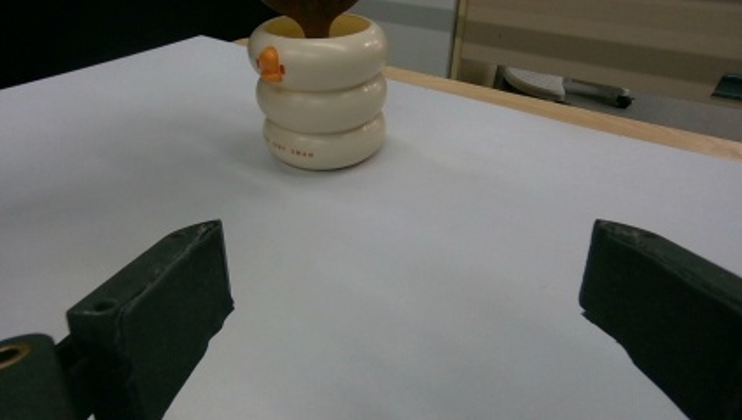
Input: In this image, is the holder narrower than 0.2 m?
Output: Yes.
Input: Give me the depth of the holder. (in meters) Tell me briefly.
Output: The depth of the holder is 0.261 m.
